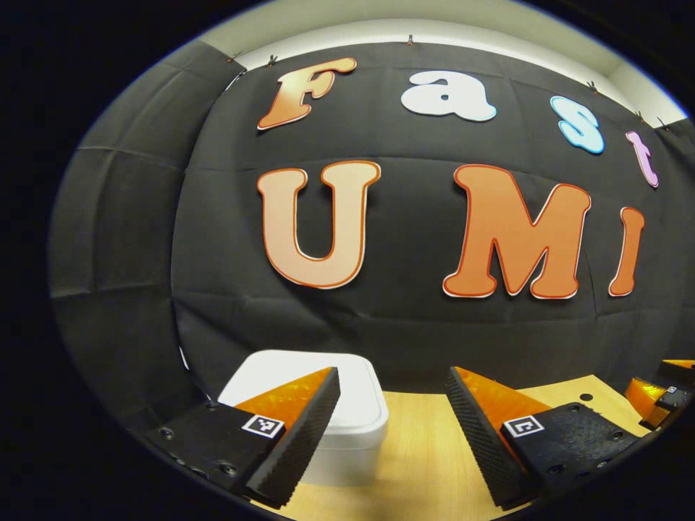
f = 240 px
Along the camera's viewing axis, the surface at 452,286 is four hundred twenty-one millimetres out.
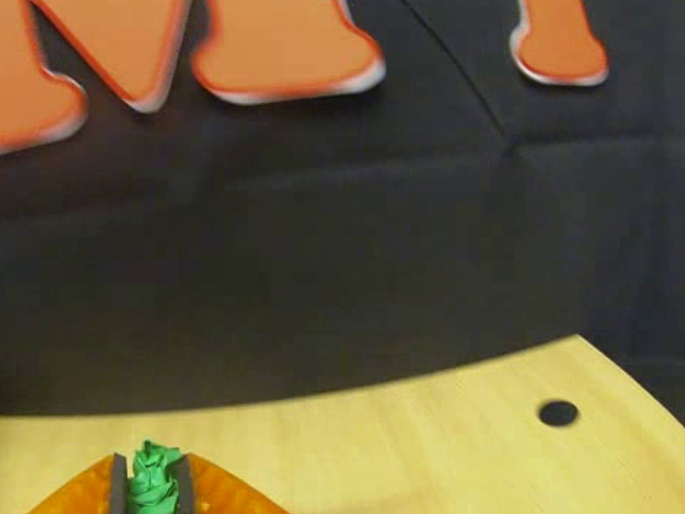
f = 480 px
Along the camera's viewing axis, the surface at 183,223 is three hundred ninety millimetres out.
